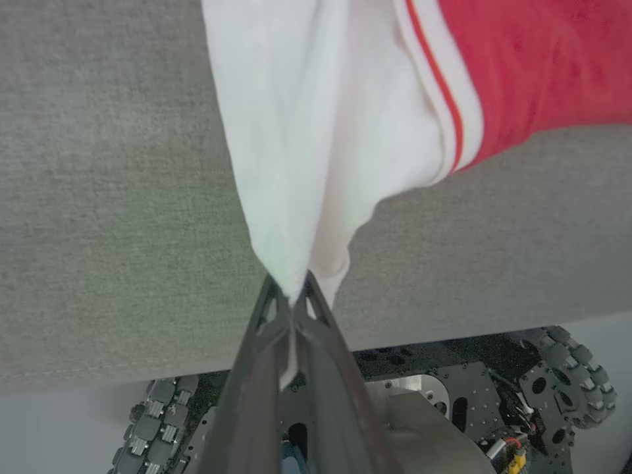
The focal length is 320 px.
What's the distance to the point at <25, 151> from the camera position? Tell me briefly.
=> The point at <25, 151> lies at roughly 11.4 cm from the camera.
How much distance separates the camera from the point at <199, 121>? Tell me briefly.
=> The camera is separated from the point at <199, 121> by 12.6 cm.
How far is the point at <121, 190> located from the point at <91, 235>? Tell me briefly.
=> The distance from the point at <121, 190> to the point at <91, 235> is 2.3 cm.
